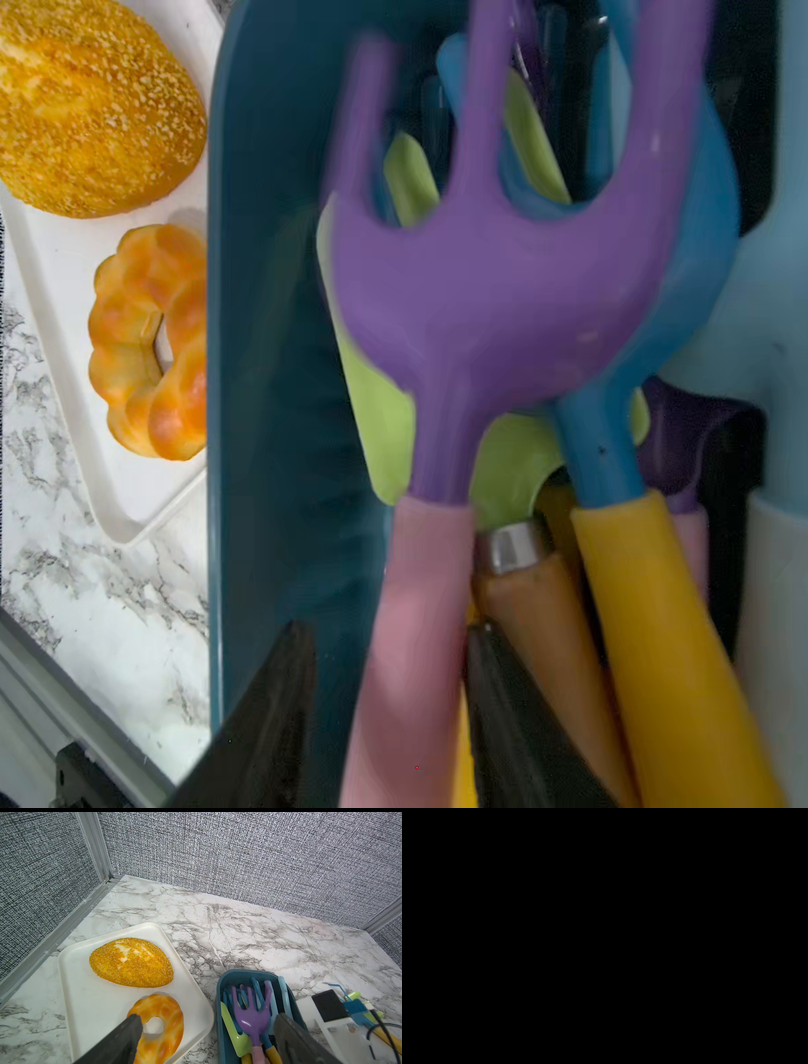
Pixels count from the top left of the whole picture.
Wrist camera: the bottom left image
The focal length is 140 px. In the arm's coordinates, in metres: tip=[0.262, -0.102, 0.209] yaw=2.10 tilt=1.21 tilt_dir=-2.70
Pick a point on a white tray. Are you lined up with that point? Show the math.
White tray: at (86, 1004)
Going straight down, the gripper lands at: (179, 1053)
Offset right in the image ≈ -0.177 m
Offset up in the image ≈ 0.065 m
Image right, in the arm's axes = (cos(yaw), sin(yaw)) = (cos(2.10), sin(2.10)) = (-0.505, 0.863)
Image up, in the arm's axes = (-sin(yaw), cos(yaw)) = (-0.863, -0.505)
Move = offset right * image right + offset up * image up = -0.177 * (-0.505, 0.863) + 0.065 * (-0.863, -0.505) = (0.033, -0.186) m
New position = tip + move = (0.262, -0.102) + (0.033, -0.186) = (0.295, -0.288) m
Distance to move = sqrt(0.033^2 + (-0.186)^2) = 0.189 m
Lined up (within 0.02 m)? 0.189 >= 0.02, so no
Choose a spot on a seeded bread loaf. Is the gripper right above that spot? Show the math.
Seeded bread loaf: at (130, 962)
Going straight down, the gripper lands at: (179, 1053)
Offset right in the image ≈ -0.112 m
Offset up in the image ≈ 0.123 m
Image right, in the arm's axes = (cos(yaw), sin(yaw)) = (cos(2.10), sin(2.10)) = (-0.505, 0.863)
Image up, in the arm's axes = (-sin(yaw), cos(yaw)) = (-0.863, -0.505)
Move = offset right * image right + offset up * image up = -0.112 * (-0.505, 0.863) + 0.123 * (-0.863, -0.505) = (-0.050, -0.159) m
New position = tip + move = (0.262, -0.102) + (-0.050, -0.159) = (0.212, -0.261) m
Distance to move = sqrt((-0.050)^2 + (-0.159)^2) = 0.167 m
Lined up (within 0.02 m)? 0.167 >= 0.02, so no
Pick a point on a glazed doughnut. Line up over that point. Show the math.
Glazed doughnut: at (161, 1025)
Going straight down, the gripper lands at: (179, 1053)
Offset right in the image ≈ -0.038 m
Offset up in the image ≈ 0.037 m
Image right, in the arm's axes = (cos(yaw), sin(yaw)) = (cos(2.10), sin(2.10)) = (-0.505, 0.863)
Image up, in the arm's axes = (-sin(yaw), cos(yaw)) = (-0.863, -0.505)
Move = offset right * image right + offset up * image up = -0.038 * (-0.505, 0.863) + 0.037 * (-0.863, -0.505) = (-0.013, -0.051) m
New position = tip + move = (0.262, -0.102) + (-0.013, -0.051) = (0.249, -0.153) m
Distance to move = sqrt((-0.013)^2 + (-0.051)^2) = 0.053 m
Lined up to begin with (within 0.02 m)? 0.053 >= 0.02, so no
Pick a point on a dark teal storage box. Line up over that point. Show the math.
Dark teal storage box: at (243, 973)
Going straight down, the gripper lands at: (179, 1053)
Offset right in the image ≈ 0.115 m
Offset up in the image ≈ 0.125 m
Image right, in the arm's axes = (cos(yaw), sin(yaw)) = (cos(2.10), sin(2.10)) = (-0.505, 0.863)
Image up, in the arm's axes = (-sin(yaw), cos(yaw)) = (-0.863, -0.505)
Move = offset right * image right + offset up * image up = 0.115 * (-0.505, 0.863) + 0.125 * (-0.863, -0.505) = (-0.166, 0.036) m
New position = tip + move = (0.262, -0.102) + (-0.166, 0.036) = (0.096, -0.066) m
Distance to move = sqrt((-0.166)^2 + 0.036^2) = 0.170 m
Lined up to begin with (within 0.02 m)? 0.170 >= 0.02, so no
